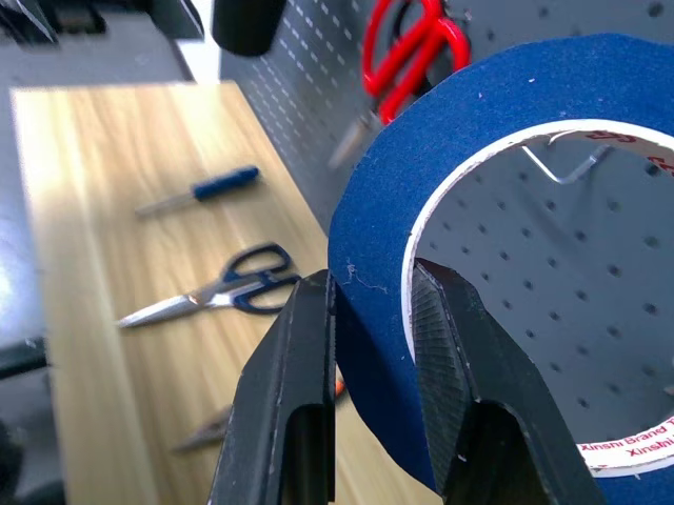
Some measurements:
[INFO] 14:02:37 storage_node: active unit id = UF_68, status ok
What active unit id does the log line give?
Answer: UF_68
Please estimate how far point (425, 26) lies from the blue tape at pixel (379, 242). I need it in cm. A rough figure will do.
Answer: 22cm
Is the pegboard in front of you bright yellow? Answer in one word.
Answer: No
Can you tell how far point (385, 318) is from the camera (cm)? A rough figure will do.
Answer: 9cm
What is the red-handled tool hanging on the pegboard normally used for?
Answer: Cutting things
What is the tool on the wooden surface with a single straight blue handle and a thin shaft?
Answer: A screwdriver
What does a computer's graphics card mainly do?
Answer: It processes and renders the images shown on a display.
